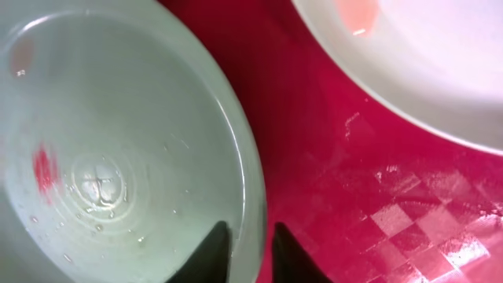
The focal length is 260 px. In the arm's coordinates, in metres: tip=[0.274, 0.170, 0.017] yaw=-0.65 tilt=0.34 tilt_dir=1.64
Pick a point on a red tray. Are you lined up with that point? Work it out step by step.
Red tray: pixel (385, 195)
Spot straight below the gripper: (257, 214)
Error right in the picture ≈ 0.052 m
Error up in the picture ≈ 0.012 m
Picture right, in the arm's axes = (cos(yaw), sin(yaw)) = (cos(-0.65), sin(-0.65)) = (0.796, -0.605)
Picture up, in the arm's axes = (-sin(yaw), cos(yaw)) = (0.605, 0.796)
Move = error right × picture right + error up × picture up = 0.052 × (0.796, -0.605) + 0.012 × (0.605, 0.796) = (0.049, -0.022) m
Goal = tip + move = (0.274, 0.170) + (0.049, -0.022) = (0.323, 0.148) m
Distance to move = √(0.049² + (-0.022)²) = 0.054 m
Lined up (within 0.02 m)? 0.054 ≥ 0.02, so no
